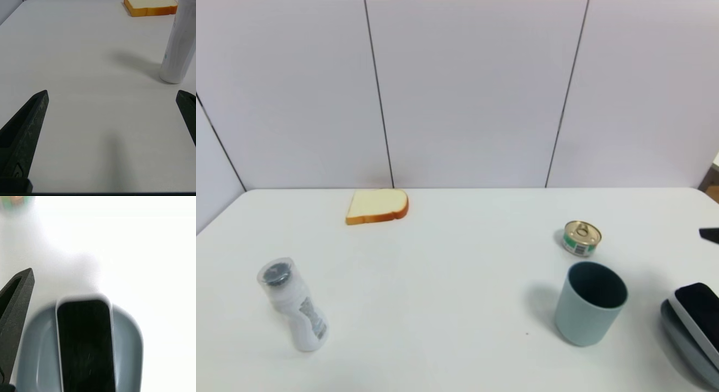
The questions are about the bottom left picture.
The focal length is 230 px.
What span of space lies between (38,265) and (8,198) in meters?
0.09

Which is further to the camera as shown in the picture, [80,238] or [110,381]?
[80,238]

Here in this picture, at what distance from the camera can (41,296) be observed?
284 millimetres

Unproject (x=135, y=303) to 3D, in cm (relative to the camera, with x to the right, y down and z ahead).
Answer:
(5.0, 1.2, 30.6)

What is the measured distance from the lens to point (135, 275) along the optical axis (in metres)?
0.31

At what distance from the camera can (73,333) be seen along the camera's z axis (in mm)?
239

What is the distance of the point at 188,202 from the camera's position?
0.35 m

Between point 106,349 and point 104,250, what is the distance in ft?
0.45

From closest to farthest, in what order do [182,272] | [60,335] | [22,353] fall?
[60,335] < [22,353] < [182,272]

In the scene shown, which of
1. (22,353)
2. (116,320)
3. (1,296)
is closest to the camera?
(1,296)

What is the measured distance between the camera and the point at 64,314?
0.785 feet

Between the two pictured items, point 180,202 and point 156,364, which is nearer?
point 156,364

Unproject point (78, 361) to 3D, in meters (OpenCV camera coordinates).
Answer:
(-0.021, 0.070, 0.237)

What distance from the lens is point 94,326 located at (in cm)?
24.3

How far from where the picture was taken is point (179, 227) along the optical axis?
338 mm

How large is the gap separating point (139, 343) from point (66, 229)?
0.18 meters

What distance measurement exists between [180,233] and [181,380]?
20.8 centimetres

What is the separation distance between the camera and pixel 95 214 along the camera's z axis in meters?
0.32

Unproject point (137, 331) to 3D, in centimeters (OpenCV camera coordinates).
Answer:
(4.9, 4.5, 27.9)

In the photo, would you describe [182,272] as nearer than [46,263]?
No

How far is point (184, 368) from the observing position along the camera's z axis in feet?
0.99

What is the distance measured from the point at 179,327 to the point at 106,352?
4.87 inches

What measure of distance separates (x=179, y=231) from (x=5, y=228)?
24.7 centimetres
